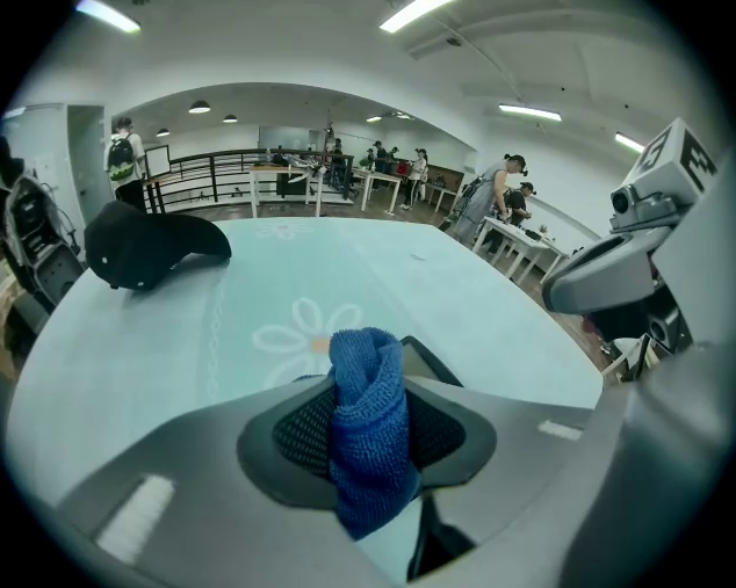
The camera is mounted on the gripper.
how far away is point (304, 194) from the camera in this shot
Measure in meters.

3.187

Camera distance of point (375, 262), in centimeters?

35.9

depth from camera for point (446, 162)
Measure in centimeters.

458.6

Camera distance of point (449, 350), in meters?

0.221

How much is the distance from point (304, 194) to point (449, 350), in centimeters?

390.8

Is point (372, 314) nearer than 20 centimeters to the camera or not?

Nope.

